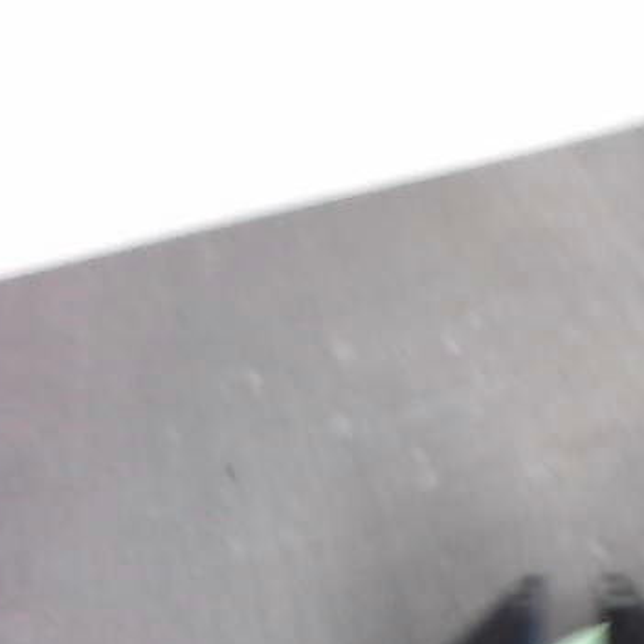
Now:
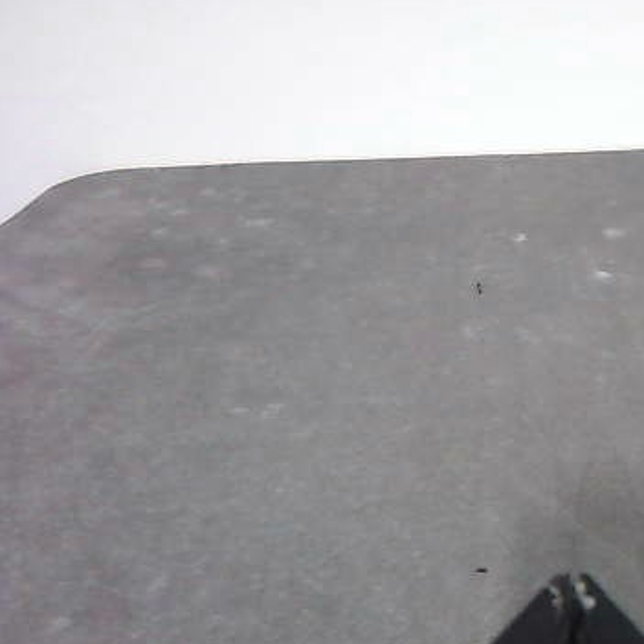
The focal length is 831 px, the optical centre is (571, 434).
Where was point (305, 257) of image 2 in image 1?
[46, 461]
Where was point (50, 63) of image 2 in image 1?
out of view
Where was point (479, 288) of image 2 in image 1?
[233, 474]
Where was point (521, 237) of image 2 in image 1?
[258, 380]
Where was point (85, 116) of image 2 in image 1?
out of view
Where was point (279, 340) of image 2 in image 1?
[57, 600]
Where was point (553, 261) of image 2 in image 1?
[295, 414]
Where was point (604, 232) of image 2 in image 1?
[337, 356]
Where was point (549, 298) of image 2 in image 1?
[301, 474]
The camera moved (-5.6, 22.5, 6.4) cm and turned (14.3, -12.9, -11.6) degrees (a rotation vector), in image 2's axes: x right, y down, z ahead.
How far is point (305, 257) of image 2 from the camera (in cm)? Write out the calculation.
In image 1: (46, 461)
Lens distortion: small
With the camera's turn undone = (46, 461) rotated by (-14.3, 12.9, 11.6) degrees = (254, 578)
Parallax in y = 578 - 257 = 321 px
Pixels from centre = 578 - 434 = 144 px
Depth = (focal length × move down - pixels from centre × move ahead) / parallax = (831 × 22.5 - 144 × 6.4) / 321 = (18697.5 - 921.6) / 321 = 17775.9 / 321 = 55.4 cm
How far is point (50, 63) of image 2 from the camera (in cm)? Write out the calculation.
In image 1: out of view, so can't triangulate
Depth by eye ≈ 67.4 cm
